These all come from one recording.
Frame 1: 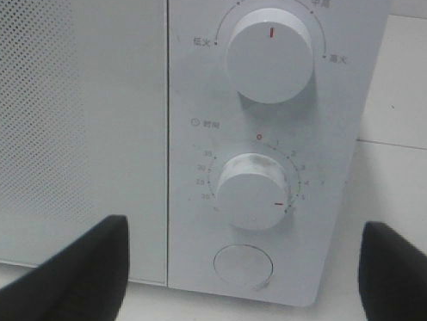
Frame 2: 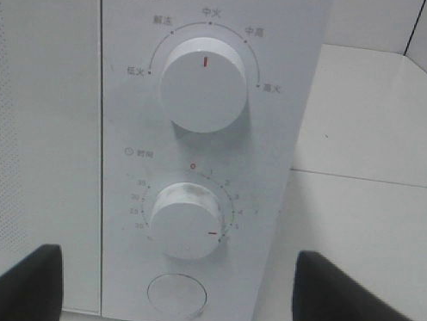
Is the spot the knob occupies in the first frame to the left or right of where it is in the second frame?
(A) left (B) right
(B) right

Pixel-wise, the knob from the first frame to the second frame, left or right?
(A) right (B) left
(B) left

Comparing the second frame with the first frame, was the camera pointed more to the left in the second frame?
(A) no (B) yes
(A) no

